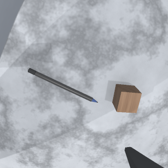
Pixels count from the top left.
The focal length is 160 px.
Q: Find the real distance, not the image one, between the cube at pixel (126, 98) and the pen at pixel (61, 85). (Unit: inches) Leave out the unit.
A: 4.2
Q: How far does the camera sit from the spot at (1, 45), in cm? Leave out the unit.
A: 94.2
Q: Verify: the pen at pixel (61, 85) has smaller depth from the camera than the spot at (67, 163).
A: yep
